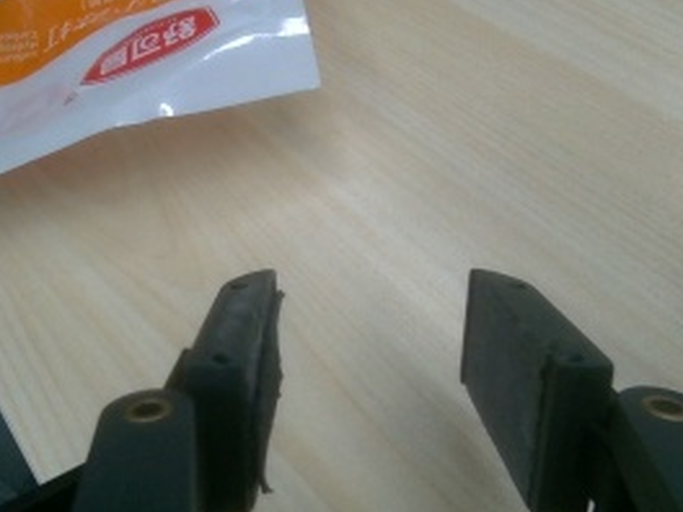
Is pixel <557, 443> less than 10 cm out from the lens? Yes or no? Yes
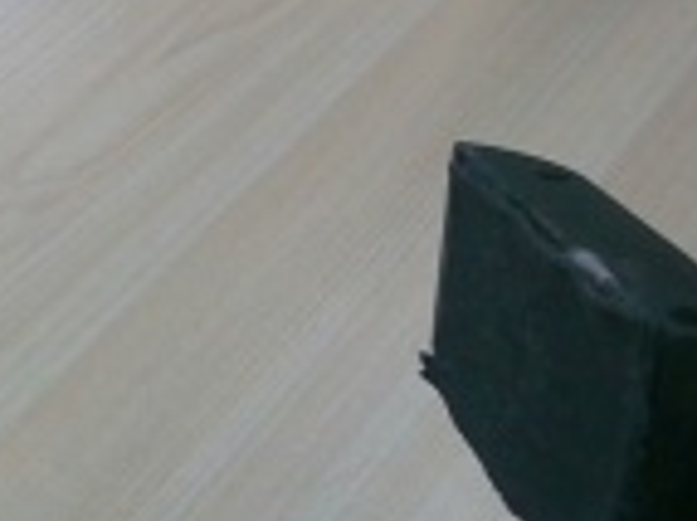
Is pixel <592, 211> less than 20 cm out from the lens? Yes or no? Yes
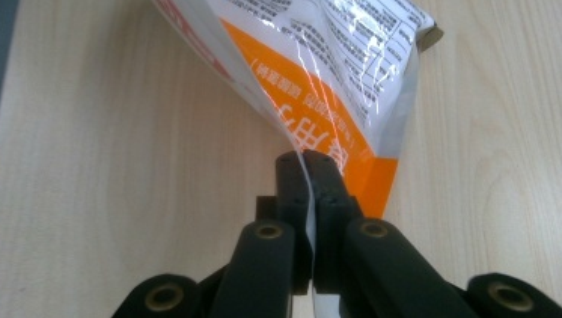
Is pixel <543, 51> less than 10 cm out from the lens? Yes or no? No
